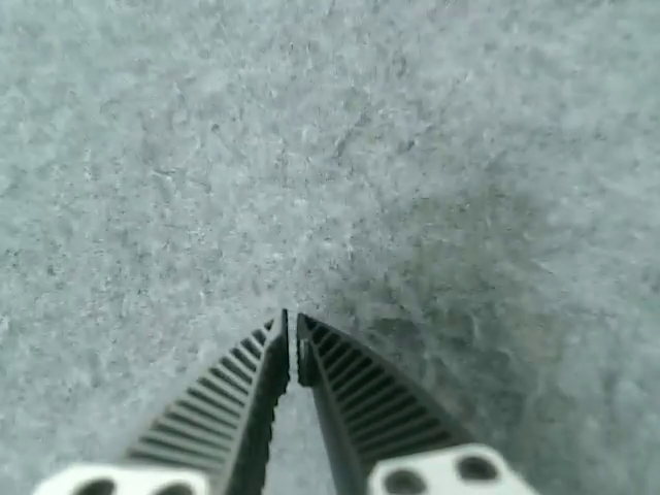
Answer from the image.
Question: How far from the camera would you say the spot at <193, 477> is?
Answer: About 7.2 centimetres.

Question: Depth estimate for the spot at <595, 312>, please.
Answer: About 17.2 centimetres.

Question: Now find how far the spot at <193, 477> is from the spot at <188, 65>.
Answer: About 21.1 centimetres.

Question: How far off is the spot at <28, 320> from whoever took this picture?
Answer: About 18.9 centimetres.

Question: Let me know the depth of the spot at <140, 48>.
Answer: About 24.0 centimetres.

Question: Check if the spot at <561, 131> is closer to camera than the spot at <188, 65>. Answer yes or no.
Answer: Yes.

